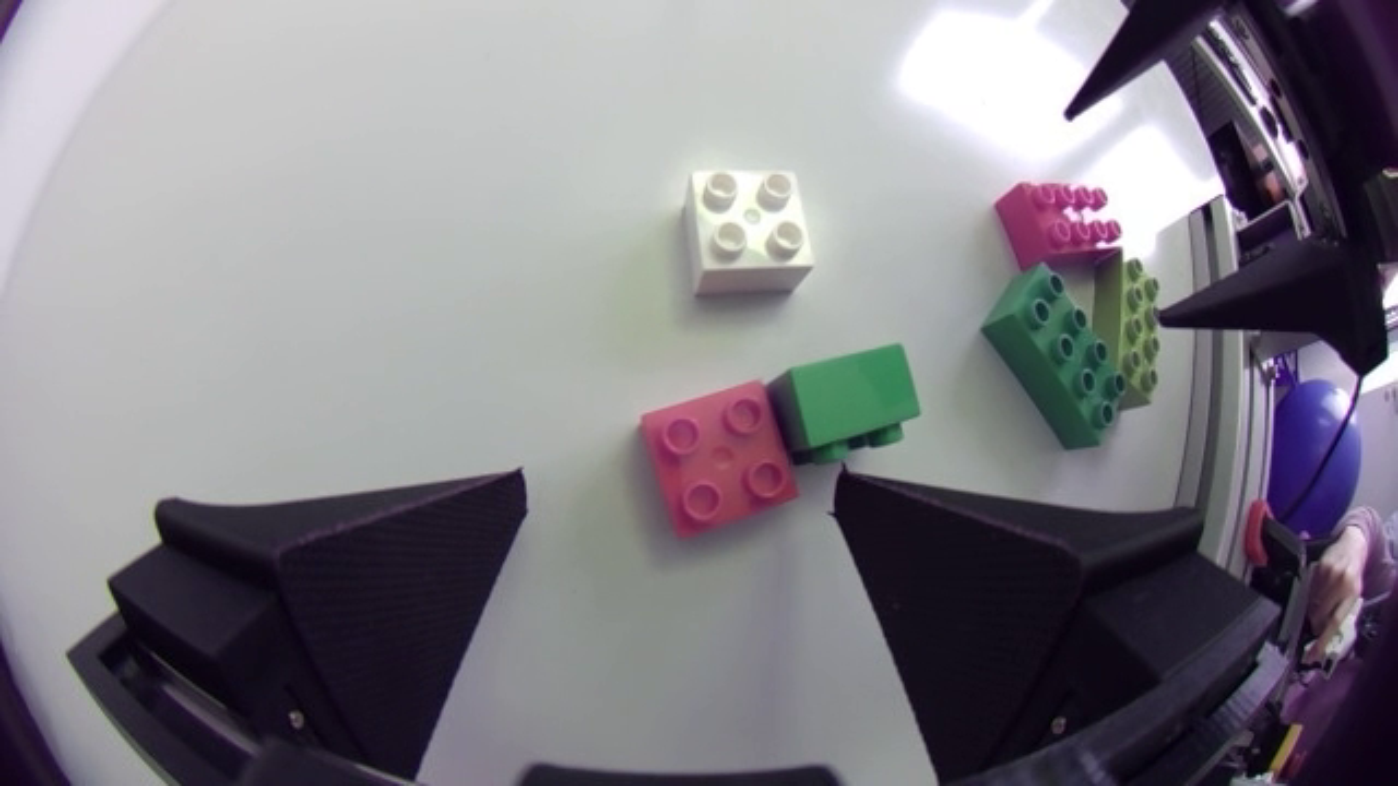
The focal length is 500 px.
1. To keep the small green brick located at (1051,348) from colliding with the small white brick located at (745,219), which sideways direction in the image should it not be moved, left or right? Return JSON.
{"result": "left"}
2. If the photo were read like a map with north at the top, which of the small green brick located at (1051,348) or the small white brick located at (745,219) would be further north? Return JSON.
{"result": "the small white brick"}
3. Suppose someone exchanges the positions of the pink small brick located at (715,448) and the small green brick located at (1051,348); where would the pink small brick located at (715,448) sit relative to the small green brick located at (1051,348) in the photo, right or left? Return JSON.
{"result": "right"}
